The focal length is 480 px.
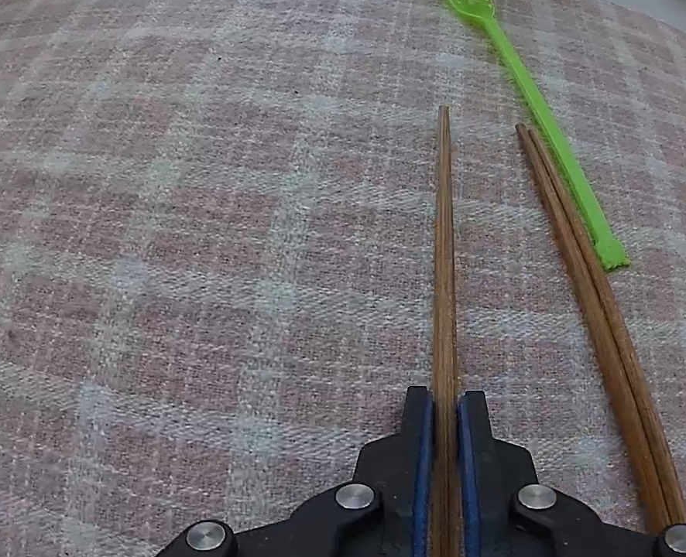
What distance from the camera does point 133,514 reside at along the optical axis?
0.109 m

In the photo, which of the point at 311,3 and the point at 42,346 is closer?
the point at 42,346

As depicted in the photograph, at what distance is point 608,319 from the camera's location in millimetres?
135

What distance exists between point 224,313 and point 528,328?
90mm

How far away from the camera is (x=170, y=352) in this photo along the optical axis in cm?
12.9

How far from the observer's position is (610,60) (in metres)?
0.200

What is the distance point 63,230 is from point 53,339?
0.038 m

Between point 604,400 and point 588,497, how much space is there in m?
0.031

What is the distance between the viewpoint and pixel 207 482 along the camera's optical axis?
114mm

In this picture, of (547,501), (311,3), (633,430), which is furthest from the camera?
(311,3)

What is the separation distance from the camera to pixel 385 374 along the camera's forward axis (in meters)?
0.129

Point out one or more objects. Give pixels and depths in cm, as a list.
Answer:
- single chopstick (444, 289): 13.8 cm

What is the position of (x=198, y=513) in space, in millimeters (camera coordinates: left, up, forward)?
(40, -60, 111)

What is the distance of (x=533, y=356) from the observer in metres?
0.132

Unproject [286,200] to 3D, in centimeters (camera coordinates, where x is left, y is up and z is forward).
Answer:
(1.8, 2.5, 15.1)

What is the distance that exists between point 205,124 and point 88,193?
49 millimetres

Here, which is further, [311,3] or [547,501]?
[311,3]

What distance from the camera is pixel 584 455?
119mm
